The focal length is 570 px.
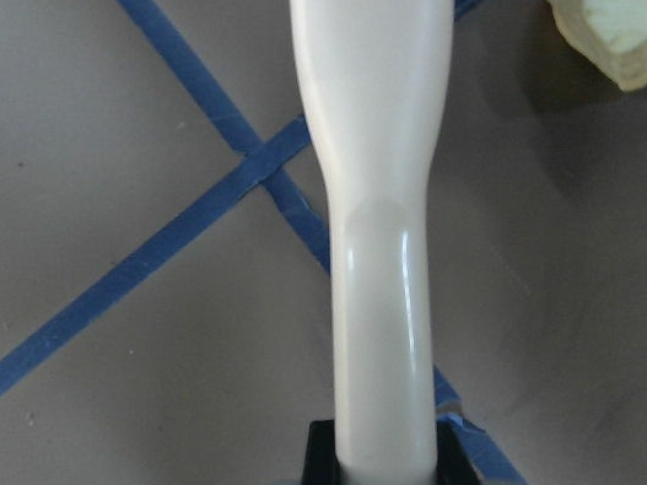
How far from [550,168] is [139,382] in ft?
0.517

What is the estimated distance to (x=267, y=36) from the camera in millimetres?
194

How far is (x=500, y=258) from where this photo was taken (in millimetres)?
187

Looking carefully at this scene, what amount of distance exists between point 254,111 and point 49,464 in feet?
0.473

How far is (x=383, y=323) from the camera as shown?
0.129 m

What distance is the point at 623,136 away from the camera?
0.603 ft

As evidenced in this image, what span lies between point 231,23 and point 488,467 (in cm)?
17.4

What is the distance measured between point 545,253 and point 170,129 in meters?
0.133

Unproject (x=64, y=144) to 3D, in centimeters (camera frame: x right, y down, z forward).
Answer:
(-9.0, -3.4, 20.1)

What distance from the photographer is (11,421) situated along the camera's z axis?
20.3 cm

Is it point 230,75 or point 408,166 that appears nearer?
point 408,166

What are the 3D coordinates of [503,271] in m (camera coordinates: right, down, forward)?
(0.060, 0.010, 0.187)

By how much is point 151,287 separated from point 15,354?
0.055 m

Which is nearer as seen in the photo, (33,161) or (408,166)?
(408,166)

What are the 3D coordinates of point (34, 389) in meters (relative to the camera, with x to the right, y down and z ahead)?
(-0.102, 0.052, 0.202)

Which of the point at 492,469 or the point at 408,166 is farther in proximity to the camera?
the point at 492,469

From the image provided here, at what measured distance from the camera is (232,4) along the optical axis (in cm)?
19.5

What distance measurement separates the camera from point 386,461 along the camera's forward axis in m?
0.125

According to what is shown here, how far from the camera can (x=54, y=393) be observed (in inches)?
7.94

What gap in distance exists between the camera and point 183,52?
197mm

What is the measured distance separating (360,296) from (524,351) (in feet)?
0.280
